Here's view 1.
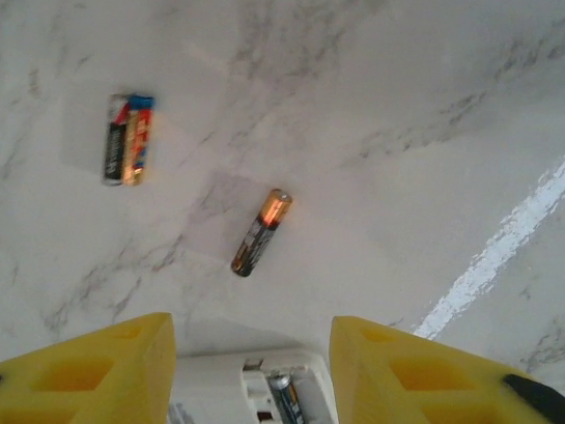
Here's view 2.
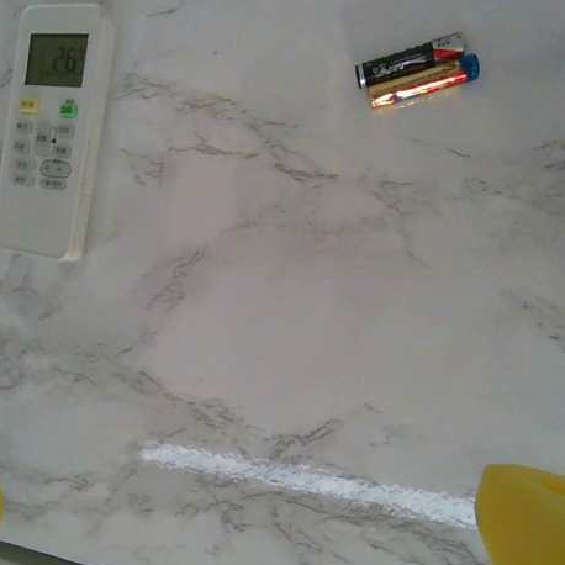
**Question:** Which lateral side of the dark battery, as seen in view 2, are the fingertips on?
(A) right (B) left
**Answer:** (B)

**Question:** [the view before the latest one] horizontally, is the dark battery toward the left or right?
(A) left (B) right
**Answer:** (A)

